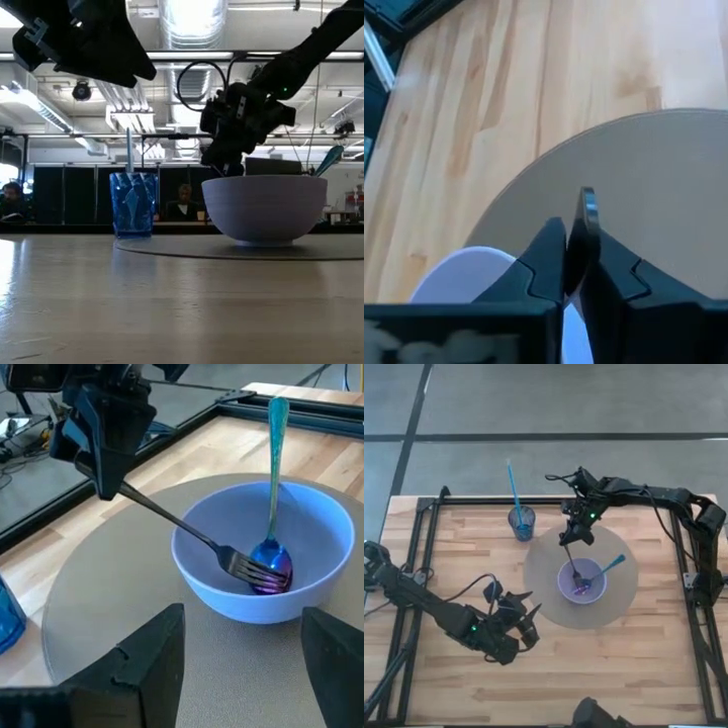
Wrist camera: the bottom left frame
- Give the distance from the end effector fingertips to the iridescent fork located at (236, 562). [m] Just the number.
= 0.193
